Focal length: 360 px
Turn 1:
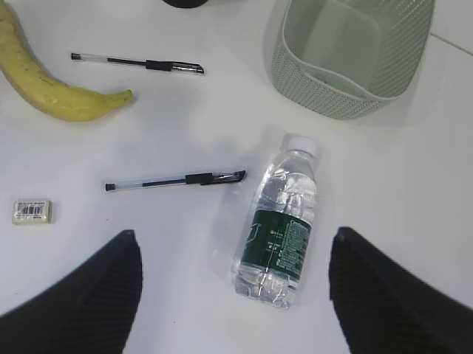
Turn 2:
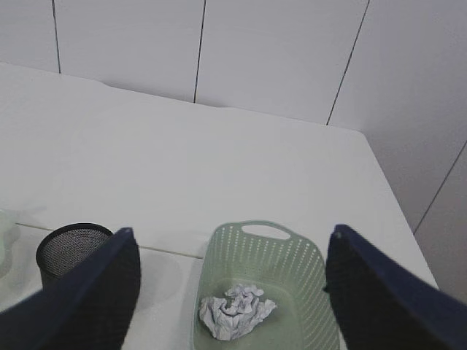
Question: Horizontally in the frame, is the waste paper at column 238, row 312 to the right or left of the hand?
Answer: Right.

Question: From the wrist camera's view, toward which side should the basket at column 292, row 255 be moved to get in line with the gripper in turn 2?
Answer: Left.

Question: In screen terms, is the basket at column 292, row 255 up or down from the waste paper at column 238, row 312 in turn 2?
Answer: Up.

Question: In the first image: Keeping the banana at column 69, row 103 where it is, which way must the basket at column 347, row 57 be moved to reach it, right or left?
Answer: Left.

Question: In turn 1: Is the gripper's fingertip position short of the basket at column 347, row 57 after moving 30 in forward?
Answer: No.

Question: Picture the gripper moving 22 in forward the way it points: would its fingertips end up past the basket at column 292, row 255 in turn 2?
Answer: Yes.

